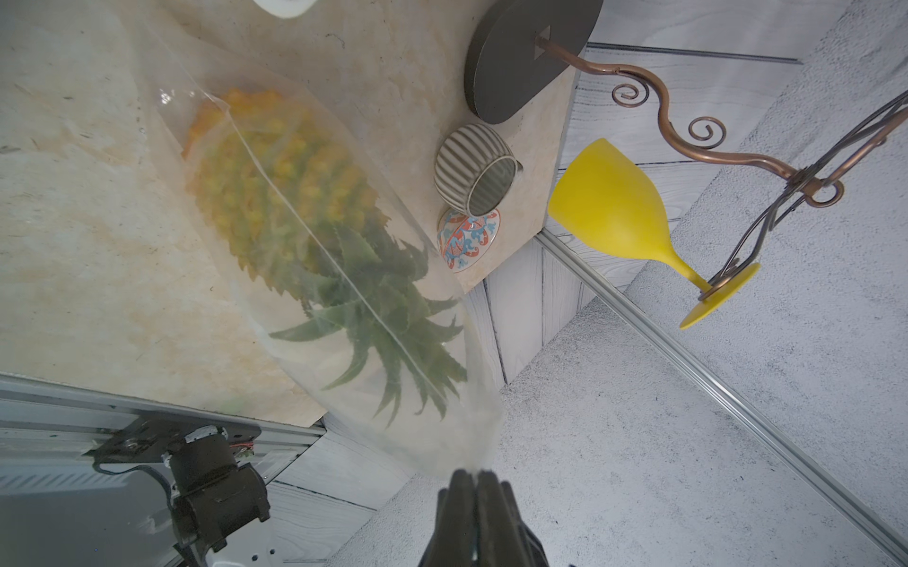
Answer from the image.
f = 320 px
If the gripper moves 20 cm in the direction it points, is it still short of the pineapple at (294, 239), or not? no
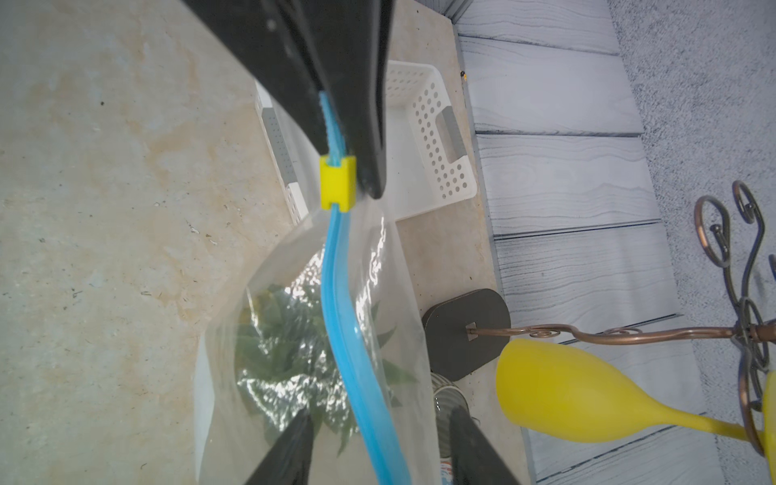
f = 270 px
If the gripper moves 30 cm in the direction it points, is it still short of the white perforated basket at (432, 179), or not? yes
